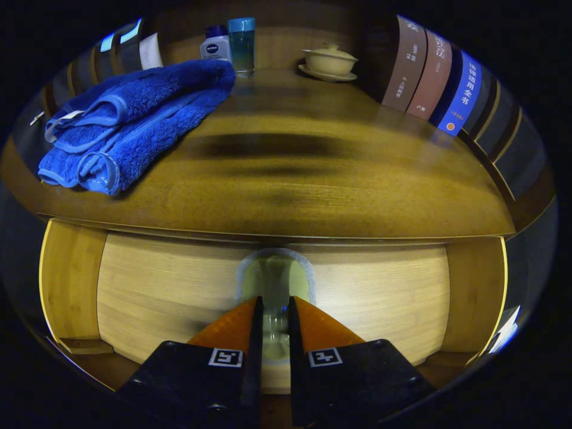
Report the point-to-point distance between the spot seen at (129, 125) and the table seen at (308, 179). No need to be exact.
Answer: 0.12 m
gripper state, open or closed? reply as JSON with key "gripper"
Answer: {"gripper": "open"}
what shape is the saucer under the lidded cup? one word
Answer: Round
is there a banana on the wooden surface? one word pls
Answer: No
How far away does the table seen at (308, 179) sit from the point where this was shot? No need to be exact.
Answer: 0.10 m
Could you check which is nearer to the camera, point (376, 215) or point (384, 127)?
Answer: Point (376, 215)
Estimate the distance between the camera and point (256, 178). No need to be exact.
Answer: 0.10 m
